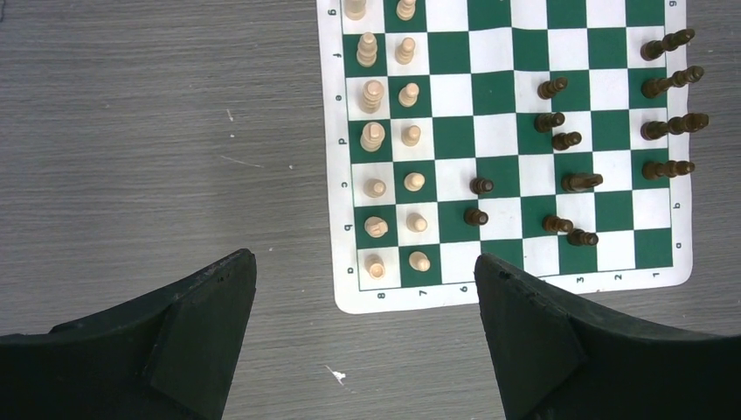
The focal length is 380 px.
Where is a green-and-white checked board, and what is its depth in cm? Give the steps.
Location: (497, 45)
Edge pixels: (327, 157), (688, 145)
Span in pixels = sqrt((688 - 327)^2 + (157 - 145)^2) = 361 px
True span ≈ 33.4 cm
Distance from the camera = focal length * true span / span in pixels = 380 * 33.4 / 361 = 35.2 cm
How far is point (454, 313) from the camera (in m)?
0.340
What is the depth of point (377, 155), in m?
0.329
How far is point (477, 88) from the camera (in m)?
0.332
